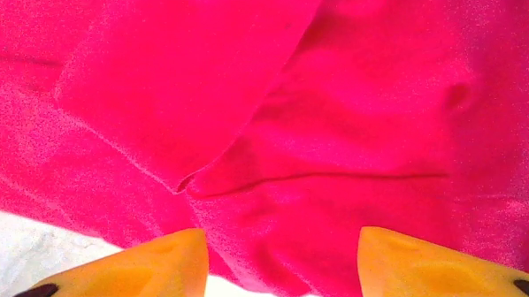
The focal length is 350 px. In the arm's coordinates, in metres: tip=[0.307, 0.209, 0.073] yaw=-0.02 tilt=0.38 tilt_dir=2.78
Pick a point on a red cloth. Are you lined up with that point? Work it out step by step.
Red cloth: pixel (299, 72)
Where the gripper would land: (327, 160)
Gap right in the picture ≈ -0.012 m
Gap up in the picture ≈ 0.036 m
Picture right, in the arm's axes = (cos(yaw), sin(yaw)) = (cos(-0.02), sin(-0.02)) = (1.000, -0.020)
Picture up, in the arm's axes = (-sin(yaw), cos(yaw)) = (0.020, 1.000)
Move = gap right * picture right + gap up * picture up = -0.012 * (1.000, -0.020) + 0.036 * (0.020, 1.000) = (-0.011, 0.036) m
Goal = tip + move = (0.307, 0.209) + (-0.011, 0.036) = (0.296, 0.245) m
Distance to move = sqrt((-0.011)^2 + 0.036^2) = 0.038 m
Lined up (within 0.02 m)? 0.038 >= 0.02, so no
